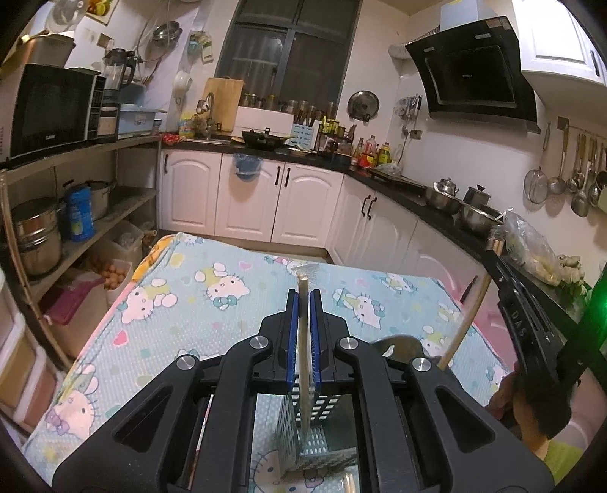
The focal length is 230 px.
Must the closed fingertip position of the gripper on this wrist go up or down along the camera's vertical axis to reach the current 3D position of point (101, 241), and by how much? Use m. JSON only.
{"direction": "up", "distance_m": 0.039}

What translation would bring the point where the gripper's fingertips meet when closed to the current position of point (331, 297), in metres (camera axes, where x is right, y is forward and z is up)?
(0.060, 0.344, -0.081)

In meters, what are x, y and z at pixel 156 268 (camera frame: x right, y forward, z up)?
(-0.301, 0.410, -0.055)

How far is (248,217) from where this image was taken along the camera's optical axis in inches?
62.41

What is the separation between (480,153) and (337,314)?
1.303 meters

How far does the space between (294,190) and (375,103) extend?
1.194m

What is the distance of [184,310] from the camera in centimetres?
34.6

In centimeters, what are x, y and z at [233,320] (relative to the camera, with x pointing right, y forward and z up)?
(-11.5, 35.9, -13.0)

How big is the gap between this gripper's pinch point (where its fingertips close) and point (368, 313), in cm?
36.3

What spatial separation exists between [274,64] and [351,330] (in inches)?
88.81

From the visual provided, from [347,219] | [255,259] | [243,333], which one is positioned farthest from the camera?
[347,219]

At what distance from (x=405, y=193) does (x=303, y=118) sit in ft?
4.330

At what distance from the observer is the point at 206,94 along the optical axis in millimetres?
1531

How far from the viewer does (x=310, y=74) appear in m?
1.750

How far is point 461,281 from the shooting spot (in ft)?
1.958

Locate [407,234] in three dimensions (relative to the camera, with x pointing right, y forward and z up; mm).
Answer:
(430, 897, 30)

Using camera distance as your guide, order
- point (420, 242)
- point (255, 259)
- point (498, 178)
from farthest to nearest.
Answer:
point (498, 178) → point (420, 242) → point (255, 259)

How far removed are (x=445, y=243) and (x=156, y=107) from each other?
195.9cm

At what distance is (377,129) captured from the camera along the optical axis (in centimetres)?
194.3

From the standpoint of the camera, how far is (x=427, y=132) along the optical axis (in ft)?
4.834

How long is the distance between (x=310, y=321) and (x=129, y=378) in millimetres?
288

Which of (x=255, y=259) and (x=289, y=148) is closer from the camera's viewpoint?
(x=255, y=259)

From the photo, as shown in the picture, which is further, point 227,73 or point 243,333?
point 227,73

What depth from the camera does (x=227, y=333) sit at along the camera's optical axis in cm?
32.9

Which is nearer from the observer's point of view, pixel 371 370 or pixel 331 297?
pixel 371 370

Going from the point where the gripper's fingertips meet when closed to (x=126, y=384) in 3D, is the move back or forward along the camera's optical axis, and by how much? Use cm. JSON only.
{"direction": "forward", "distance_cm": 6.0}

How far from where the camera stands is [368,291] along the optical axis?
0.526m
